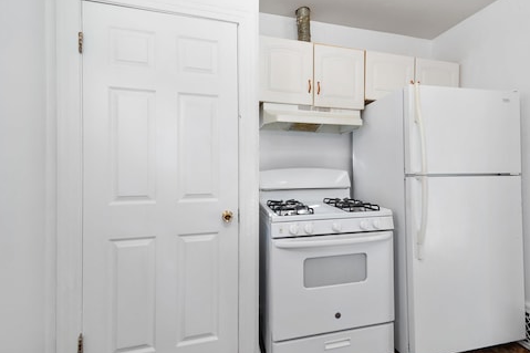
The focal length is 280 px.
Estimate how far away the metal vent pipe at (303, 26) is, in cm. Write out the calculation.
Endpoints: (302, 5), (303, 41)
True span ≈ 29.2 cm
Span in the image = √((303 - 302)² + (41 - 5)²) = 36 px
Depth = focal length · true span / span in the image = 280 · 29.2 / 36 = 227.1 cm
